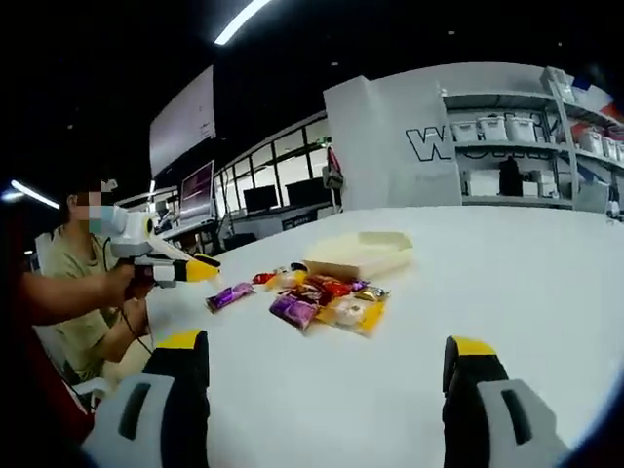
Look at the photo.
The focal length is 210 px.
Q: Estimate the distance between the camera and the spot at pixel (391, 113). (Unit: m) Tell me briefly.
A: About 2.27 m.
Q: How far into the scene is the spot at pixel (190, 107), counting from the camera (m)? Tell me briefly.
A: Estimated at 0.57 m.
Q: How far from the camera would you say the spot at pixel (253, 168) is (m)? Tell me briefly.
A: Close to 4.64 m.
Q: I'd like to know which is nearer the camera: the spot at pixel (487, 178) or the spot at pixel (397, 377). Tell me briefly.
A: The spot at pixel (397, 377), I think.
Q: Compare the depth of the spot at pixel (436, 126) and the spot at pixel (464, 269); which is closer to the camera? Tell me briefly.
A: The spot at pixel (464, 269) is the nearer one.
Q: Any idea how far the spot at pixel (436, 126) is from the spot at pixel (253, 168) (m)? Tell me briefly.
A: It comes to 4.11 m.
